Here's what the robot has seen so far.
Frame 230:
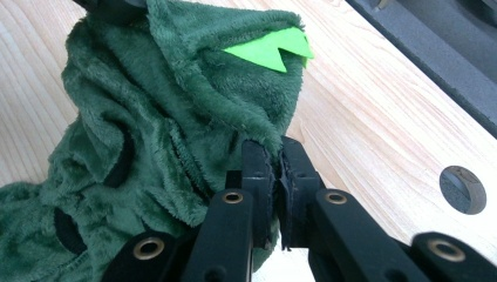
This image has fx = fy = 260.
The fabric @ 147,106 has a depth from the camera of 118 millimeters.
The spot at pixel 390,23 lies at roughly 1113 millimeters from the camera.
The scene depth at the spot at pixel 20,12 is 272 millimeters.
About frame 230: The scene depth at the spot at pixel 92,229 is 168 millimeters.
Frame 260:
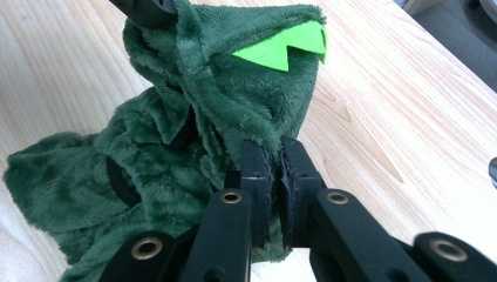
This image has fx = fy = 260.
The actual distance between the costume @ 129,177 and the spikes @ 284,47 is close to 135 millimeters.
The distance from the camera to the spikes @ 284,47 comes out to 92 millimeters.
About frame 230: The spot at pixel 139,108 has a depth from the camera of 117 millimeters.
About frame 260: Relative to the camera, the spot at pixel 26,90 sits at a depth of 214 millimeters.
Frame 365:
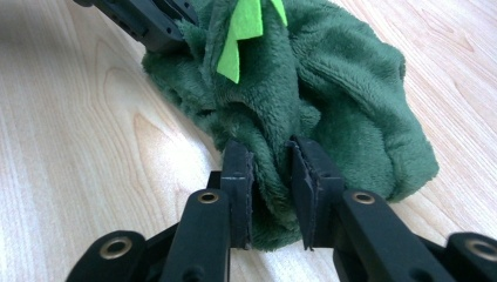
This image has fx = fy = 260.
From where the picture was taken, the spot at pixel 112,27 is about 190 millimeters away.
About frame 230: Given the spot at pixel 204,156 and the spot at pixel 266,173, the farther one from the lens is the spot at pixel 204,156.
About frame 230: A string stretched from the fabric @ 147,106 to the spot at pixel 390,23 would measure 1301 millimeters.
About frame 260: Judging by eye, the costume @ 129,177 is 172 millimeters from the camera.
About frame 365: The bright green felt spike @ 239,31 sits 93 millimeters from the camera.
